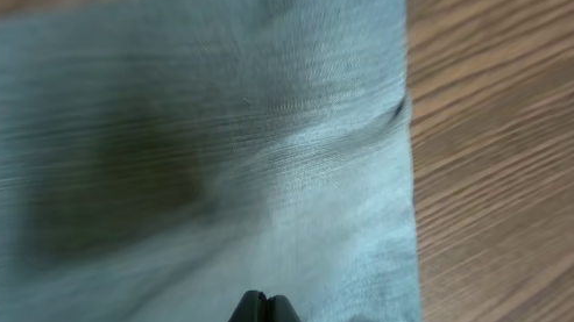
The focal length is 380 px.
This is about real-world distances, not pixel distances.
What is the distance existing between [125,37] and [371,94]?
11.1cm

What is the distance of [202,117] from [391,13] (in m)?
0.097

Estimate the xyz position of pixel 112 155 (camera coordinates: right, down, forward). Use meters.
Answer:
(-0.075, -0.002, 0.159)

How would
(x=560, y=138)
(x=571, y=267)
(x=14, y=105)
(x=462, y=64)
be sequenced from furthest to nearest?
(x=571, y=267), (x=560, y=138), (x=462, y=64), (x=14, y=105)

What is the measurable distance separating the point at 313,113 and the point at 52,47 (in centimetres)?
11.2

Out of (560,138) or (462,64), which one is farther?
(560,138)

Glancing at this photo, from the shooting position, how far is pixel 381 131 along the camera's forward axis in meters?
0.185

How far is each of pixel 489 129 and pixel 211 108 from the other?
0.460 ft

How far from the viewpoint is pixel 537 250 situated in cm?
22.1

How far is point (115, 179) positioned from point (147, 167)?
15mm

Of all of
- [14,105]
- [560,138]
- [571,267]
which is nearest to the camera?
[14,105]

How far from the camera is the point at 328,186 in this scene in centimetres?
18.1

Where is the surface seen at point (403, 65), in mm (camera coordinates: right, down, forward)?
(54, -44, 181)

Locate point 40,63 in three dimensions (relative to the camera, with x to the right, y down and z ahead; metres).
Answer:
(-0.101, -0.040, 0.150)

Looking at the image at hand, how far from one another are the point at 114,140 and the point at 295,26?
91mm

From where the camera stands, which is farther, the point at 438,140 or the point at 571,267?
the point at 571,267

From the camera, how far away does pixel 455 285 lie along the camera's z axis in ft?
0.703

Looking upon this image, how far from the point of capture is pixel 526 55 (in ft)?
0.634

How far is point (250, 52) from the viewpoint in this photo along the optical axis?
6.30 inches

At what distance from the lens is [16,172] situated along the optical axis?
0.151 metres

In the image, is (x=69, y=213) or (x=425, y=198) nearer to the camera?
(x=69, y=213)

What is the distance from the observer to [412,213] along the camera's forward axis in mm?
199

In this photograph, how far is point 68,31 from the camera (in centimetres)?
15.0
